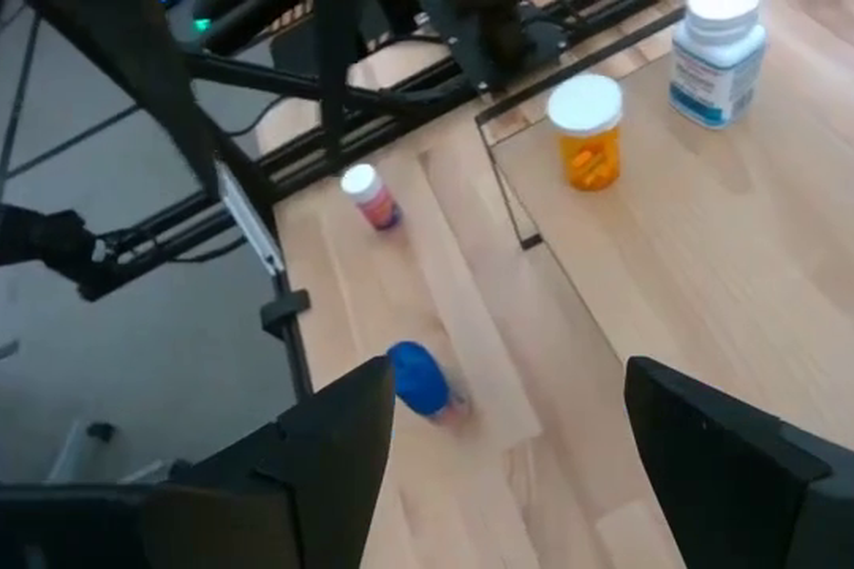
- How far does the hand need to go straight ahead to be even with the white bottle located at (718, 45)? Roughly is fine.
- 0.24 meters
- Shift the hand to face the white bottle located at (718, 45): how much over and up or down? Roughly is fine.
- right by 0.14 meters, up by 0.08 meters
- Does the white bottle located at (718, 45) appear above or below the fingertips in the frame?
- above
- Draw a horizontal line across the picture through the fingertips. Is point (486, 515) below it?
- yes
